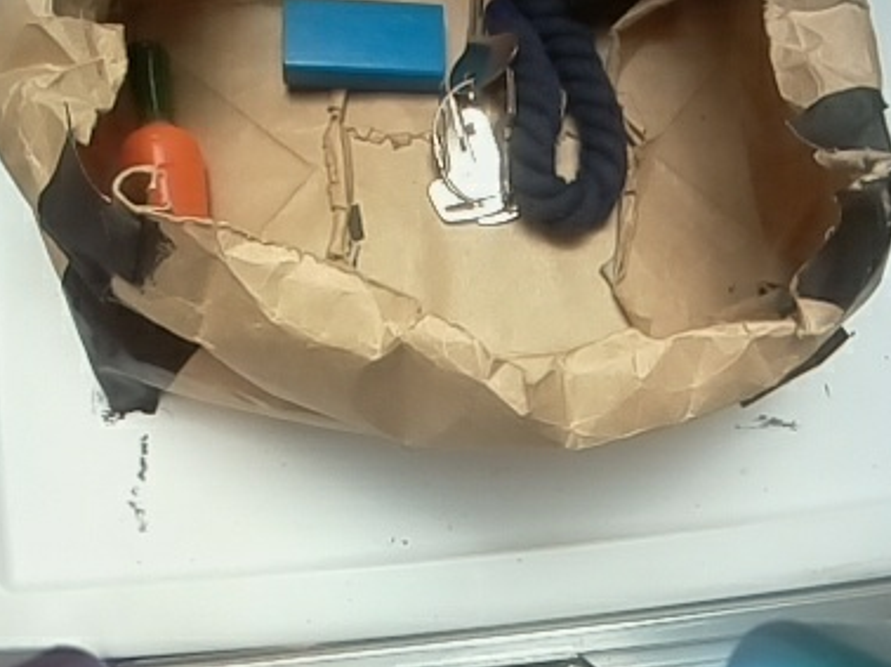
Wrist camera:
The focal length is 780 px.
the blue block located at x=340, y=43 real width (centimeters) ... 3.4
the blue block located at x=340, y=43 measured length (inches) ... 2.4
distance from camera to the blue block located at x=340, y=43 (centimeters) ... 29.3
